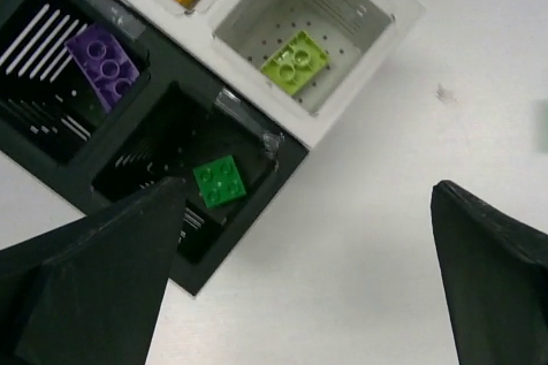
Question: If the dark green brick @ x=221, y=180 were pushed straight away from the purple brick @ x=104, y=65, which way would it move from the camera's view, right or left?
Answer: right

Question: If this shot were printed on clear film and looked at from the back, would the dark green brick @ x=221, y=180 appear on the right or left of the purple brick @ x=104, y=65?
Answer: left

